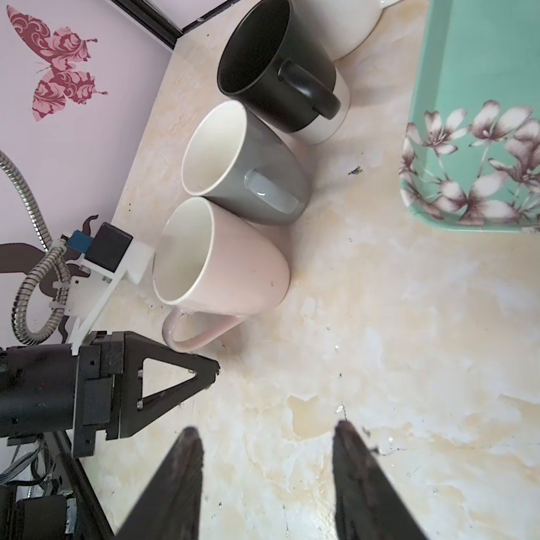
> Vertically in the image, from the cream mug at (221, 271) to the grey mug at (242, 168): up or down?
up
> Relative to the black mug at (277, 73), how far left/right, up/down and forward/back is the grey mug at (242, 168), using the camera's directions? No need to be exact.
left: 3 cm, then down: 7 cm, then back: 1 cm
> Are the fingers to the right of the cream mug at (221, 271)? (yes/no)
yes
